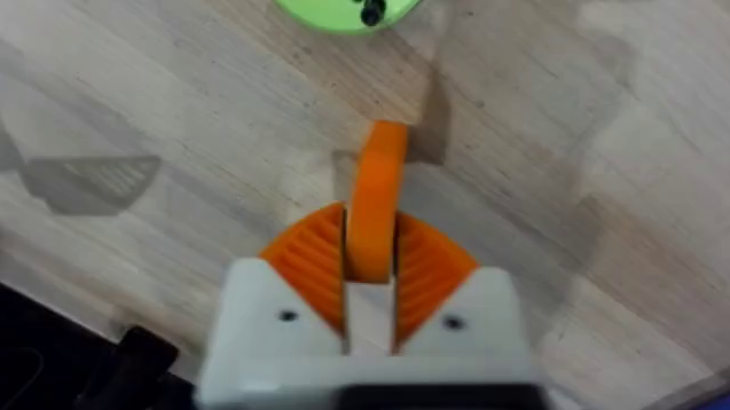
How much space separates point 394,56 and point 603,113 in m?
0.112

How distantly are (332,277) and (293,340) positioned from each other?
3.4 cm

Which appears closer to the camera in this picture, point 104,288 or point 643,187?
point 643,187

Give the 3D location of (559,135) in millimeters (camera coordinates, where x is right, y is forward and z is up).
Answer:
(105, 223, 37)

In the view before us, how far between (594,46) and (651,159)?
0.071 m

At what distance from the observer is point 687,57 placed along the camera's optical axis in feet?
0.644

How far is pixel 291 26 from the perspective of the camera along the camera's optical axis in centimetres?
21.6

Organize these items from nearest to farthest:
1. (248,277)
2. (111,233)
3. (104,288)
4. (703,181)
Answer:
(248,277) → (703,181) → (111,233) → (104,288)

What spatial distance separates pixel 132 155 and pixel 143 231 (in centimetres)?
6.1

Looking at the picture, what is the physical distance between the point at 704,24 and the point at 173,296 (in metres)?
0.370

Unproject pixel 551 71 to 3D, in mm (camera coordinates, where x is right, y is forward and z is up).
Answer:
(94, 208, 67)

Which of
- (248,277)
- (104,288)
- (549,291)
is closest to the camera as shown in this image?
(248,277)

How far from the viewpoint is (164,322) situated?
0.349 meters

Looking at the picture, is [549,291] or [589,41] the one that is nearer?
[589,41]

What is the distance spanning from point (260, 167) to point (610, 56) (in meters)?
0.199

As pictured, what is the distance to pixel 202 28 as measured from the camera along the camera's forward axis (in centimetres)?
22.3

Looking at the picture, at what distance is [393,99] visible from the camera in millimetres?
227

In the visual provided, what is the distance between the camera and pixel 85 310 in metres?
0.358

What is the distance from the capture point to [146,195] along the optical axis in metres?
0.285

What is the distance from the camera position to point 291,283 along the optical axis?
151 mm

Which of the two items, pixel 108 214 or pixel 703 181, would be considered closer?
pixel 703 181

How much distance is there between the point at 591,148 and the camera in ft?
0.736

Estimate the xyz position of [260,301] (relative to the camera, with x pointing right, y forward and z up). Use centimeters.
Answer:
(-3.5, 14.0, -3.2)
